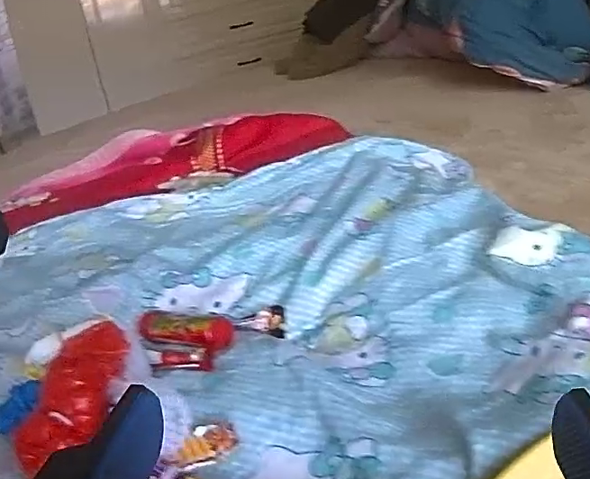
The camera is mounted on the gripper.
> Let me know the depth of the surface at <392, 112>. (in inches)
43.1 inches.
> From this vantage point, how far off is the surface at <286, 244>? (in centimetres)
That's 57.4 centimetres.
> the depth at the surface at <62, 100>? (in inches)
Around 105.1 inches.
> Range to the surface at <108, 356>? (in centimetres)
It's roughly 36.7 centimetres from the lens.
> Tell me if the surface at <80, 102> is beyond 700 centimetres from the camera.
no
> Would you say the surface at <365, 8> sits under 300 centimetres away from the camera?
yes
